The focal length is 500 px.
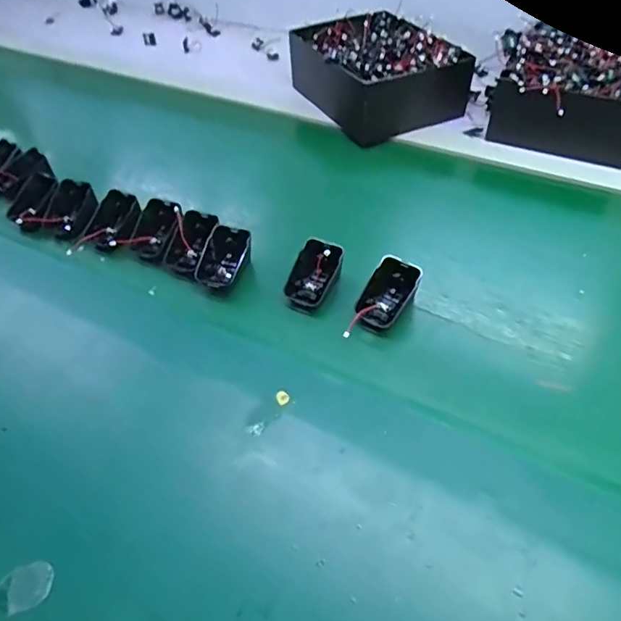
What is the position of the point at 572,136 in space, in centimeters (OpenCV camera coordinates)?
(32.3, -21.4, 60.1)

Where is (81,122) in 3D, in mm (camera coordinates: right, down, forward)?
(-500, -410, 1106)

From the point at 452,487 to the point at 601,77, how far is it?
0.540 m

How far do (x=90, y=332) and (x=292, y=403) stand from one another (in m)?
0.235

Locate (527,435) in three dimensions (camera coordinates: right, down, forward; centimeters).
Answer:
(17.5, 10.1, 39.2)

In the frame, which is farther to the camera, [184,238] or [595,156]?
[595,156]

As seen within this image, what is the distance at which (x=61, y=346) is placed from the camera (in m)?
0.512

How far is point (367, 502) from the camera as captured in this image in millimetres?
362

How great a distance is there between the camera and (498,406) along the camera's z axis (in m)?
0.409

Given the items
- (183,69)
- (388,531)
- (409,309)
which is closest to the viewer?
(388,531)

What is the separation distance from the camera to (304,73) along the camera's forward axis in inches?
30.09

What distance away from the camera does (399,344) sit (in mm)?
457

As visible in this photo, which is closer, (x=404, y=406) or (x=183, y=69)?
(x=404, y=406)

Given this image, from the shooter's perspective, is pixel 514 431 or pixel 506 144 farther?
pixel 506 144

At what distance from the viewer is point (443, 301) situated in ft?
1.608

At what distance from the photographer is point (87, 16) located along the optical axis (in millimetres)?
1077

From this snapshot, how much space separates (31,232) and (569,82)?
668 mm

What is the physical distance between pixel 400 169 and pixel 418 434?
19.04 inches

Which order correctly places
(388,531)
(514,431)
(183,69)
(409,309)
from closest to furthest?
1. (388,531)
2. (514,431)
3. (409,309)
4. (183,69)

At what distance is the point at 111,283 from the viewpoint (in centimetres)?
53.6

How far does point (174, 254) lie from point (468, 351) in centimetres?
32.1

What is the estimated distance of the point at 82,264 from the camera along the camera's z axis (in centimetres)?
56.5

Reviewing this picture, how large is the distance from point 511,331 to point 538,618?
0.772 ft
